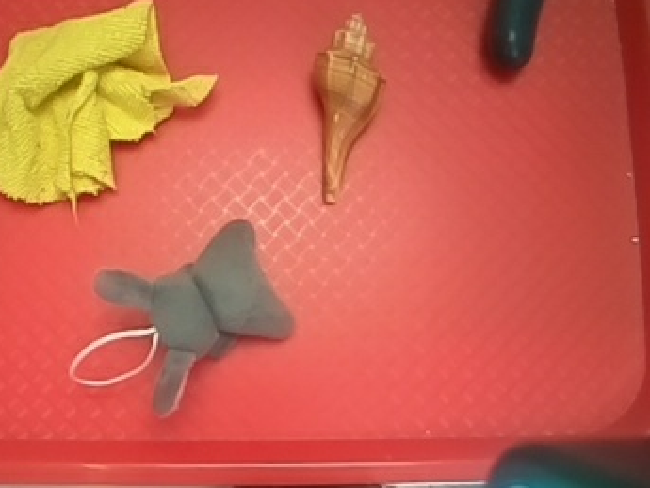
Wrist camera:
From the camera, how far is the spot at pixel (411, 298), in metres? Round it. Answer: 0.29
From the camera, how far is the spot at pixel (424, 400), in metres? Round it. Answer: 0.29
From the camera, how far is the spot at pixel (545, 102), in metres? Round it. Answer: 0.32
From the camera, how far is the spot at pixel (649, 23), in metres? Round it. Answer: 0.33
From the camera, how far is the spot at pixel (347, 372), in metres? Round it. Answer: 0.28
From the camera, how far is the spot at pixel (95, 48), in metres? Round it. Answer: 0.26
